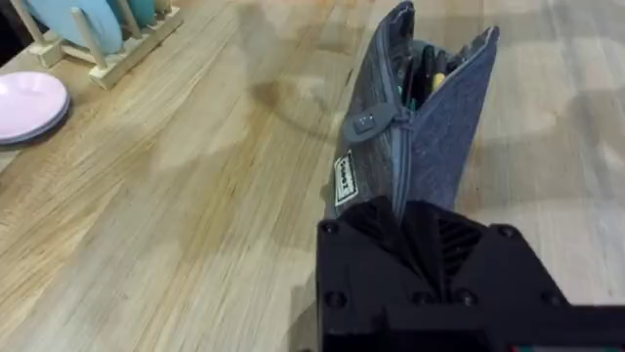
In camera coordinates, the pens at x=431, y=72 has a depth of 12.3 in.
Relative to the camera, the plate rack at x=104, y=73 sits at a depth of 12.6 in.
The range offset of the surface at x=263, y=50 beyond the surface at x=217, y=219 is 4.6 in.
The plate rack at x=104, y=73 lies at a distance from the pens at x=431, y=72 of about 11.5 in.
The vector from the surface at x=73, y=152 to the surface at x=212, y=149 has a length of 4.3 in.
